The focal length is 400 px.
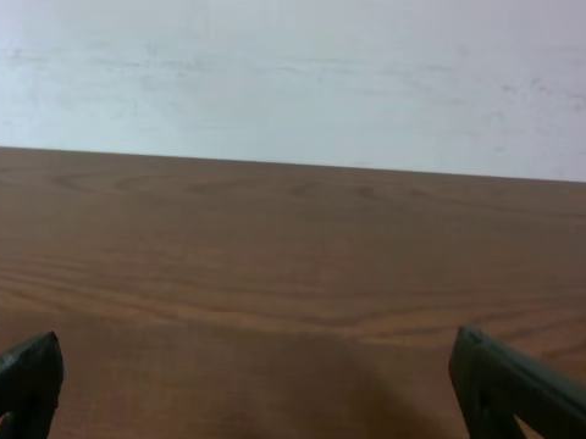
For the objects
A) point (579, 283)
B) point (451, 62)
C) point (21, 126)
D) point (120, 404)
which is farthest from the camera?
point (21, 126)

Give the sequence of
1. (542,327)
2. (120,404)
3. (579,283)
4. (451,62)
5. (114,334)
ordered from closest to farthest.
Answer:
(120,404)
(114,334)
(542,327)
(579,283)
(451,62)

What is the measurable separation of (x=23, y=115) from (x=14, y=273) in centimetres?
35.1

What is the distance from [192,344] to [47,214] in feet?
0.885

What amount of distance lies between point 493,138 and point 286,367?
0.461 meters

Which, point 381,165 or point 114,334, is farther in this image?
point 381,165

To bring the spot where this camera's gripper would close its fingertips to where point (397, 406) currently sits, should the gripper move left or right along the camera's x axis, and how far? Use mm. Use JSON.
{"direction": "right", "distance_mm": 79}

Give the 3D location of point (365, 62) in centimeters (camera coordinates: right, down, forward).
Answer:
(9.3, -20.5, 52.8)

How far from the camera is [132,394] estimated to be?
25.7cm

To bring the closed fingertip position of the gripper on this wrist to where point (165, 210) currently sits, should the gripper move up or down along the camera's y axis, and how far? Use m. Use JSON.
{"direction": "up", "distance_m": 0.045}

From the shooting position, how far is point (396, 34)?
51.1cm

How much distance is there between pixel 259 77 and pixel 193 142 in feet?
0.454

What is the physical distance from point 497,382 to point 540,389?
0.037ft

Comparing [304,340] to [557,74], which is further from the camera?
[557,74]

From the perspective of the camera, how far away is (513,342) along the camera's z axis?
0.334 m

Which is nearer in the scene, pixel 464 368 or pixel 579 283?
pixel 464 368

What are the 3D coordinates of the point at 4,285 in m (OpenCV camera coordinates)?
(-0.259, 0.060, 0.329)

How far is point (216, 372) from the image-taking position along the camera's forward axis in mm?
280

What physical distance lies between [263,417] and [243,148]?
1.348ft

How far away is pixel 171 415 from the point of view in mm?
248

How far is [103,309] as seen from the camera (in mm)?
318

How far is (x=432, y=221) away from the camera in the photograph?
48.8 centimetres

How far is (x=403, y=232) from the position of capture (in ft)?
1.510

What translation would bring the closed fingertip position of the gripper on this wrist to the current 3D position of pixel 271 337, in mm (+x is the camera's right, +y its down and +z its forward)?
(-8, 58, 218)

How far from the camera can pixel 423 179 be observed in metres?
0.587

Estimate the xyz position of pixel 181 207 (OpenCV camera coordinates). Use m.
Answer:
(-0.135, -0.014, 0.466)

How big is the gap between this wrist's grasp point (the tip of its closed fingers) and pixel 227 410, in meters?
0.189
